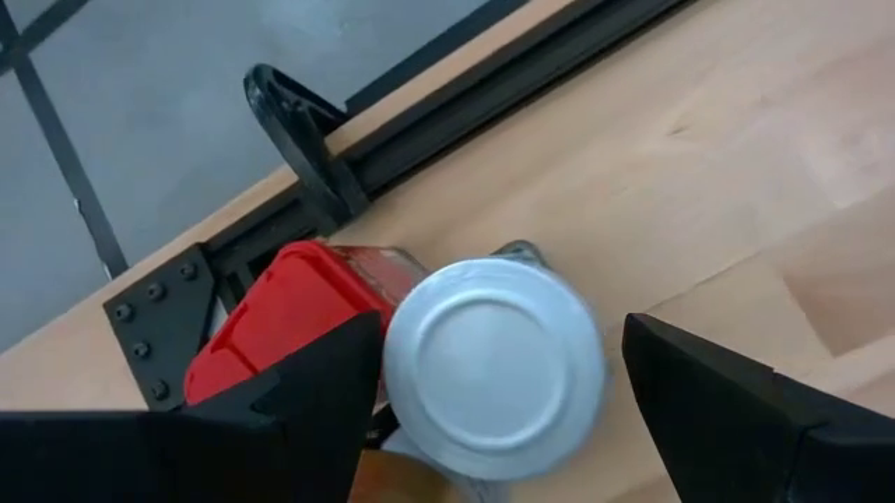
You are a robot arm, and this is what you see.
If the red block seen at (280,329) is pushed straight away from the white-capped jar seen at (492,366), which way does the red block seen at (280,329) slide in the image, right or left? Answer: left
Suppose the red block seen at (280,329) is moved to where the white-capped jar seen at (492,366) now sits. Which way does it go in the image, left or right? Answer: right
